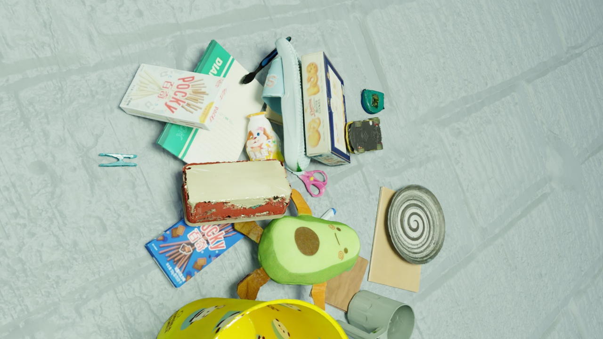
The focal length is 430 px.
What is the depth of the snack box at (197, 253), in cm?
71.6
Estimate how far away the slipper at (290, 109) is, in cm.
77.4
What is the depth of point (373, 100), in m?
0.953
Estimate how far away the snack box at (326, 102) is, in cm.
81.4
